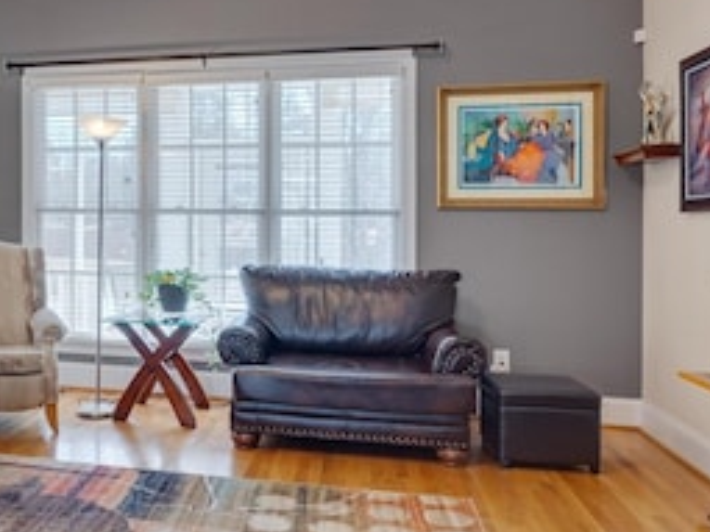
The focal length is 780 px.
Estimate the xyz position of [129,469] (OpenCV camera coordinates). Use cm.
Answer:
(-106, 95, 352)

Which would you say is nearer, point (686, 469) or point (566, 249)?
point (686, 469)

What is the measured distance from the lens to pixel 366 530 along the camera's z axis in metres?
3.06

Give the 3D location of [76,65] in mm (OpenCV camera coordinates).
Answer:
(-1892, -1374, 4990)

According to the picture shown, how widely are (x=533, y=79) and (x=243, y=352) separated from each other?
2388mm

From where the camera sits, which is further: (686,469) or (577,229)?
(577,229)

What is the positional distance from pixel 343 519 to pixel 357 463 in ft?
2.71

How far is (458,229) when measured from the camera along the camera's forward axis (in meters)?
5.08

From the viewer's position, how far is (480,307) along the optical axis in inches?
201

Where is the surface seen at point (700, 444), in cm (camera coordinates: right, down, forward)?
(152, 82, 425)

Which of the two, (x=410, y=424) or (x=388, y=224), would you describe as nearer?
(x=410, y=424)

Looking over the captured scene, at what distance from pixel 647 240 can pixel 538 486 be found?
1.79m

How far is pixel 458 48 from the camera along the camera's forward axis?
16.4ft

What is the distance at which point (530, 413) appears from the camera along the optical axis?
4.07 metres

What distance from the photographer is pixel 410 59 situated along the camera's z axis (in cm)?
501

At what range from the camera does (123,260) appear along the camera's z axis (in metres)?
5.16

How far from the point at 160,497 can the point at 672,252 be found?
9.72ft

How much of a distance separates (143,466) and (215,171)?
7.16 ft

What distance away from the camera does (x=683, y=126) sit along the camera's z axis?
441 centimetres

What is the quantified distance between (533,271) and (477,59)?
1.31m

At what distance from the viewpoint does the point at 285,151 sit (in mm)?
5097
